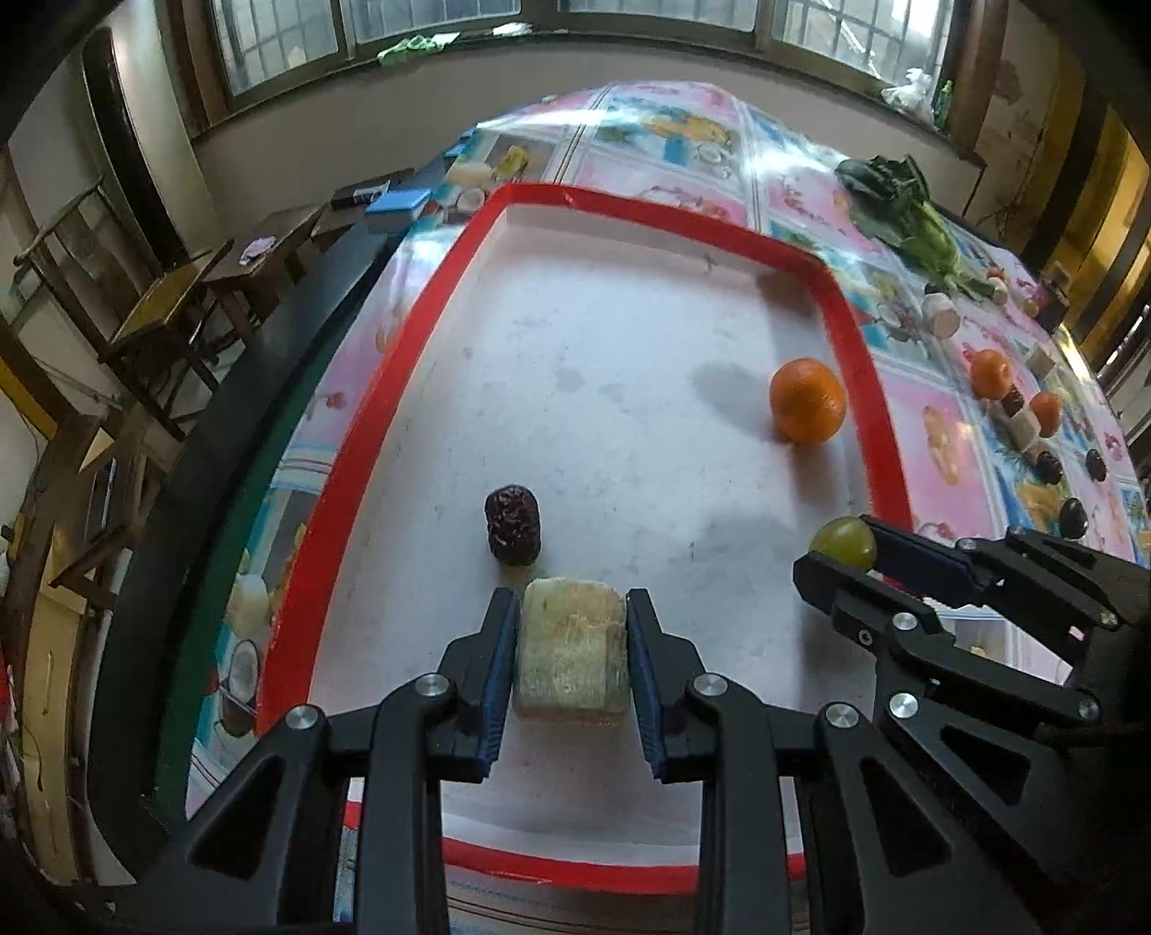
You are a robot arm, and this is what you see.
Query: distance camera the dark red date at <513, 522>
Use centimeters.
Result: 13.0 centimeters
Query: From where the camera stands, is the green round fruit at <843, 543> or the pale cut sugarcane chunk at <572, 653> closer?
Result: the pale cut sugarcane chunk
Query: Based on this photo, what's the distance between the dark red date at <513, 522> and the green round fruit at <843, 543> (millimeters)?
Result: 102 millimeters
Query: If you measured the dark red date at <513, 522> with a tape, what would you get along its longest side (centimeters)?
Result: 2.5 centimeters
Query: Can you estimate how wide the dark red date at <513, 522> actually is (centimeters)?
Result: 1.6 centimeters
